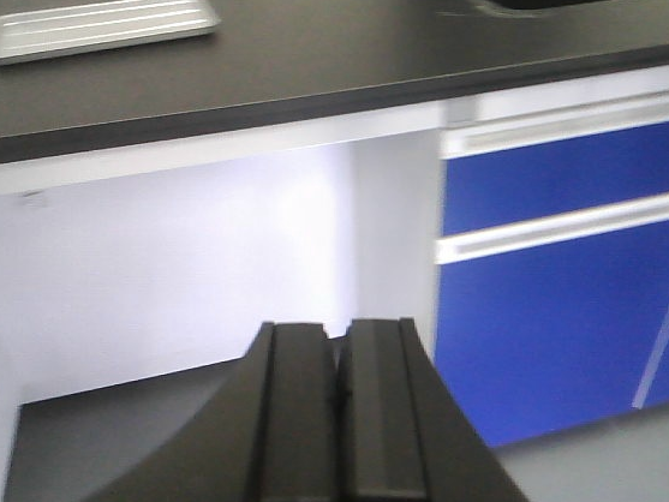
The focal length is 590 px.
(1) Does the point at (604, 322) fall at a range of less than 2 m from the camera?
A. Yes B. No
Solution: A
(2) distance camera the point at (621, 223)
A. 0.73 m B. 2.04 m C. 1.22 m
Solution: A
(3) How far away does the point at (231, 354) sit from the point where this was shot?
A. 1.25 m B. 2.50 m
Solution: A
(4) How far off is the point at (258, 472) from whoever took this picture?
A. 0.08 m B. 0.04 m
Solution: A
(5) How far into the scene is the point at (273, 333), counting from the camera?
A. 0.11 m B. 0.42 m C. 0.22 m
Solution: A
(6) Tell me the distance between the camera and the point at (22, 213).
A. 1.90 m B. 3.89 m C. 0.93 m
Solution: C
